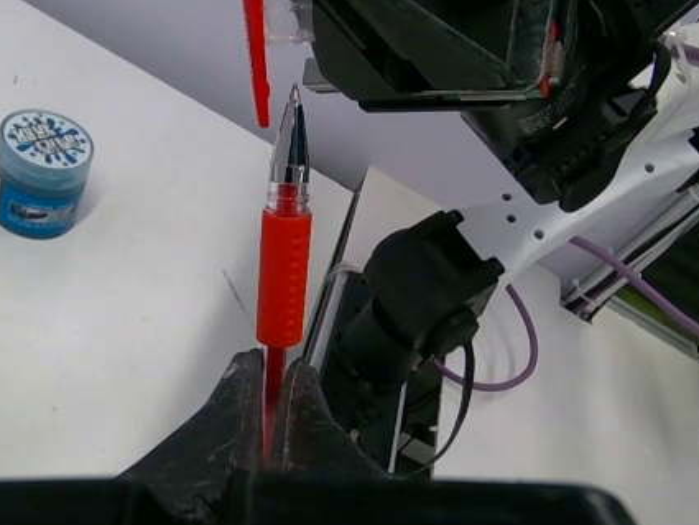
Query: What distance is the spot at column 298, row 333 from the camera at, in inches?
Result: about 5.5 in
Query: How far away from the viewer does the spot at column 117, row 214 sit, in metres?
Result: about 0.524 m
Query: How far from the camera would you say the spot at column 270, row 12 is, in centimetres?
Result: about 12.5 cm
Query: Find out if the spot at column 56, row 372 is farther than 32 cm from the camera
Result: yep
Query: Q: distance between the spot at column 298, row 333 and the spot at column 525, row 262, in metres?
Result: about 0.348 m
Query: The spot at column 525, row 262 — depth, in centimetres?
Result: about 46.2 cm
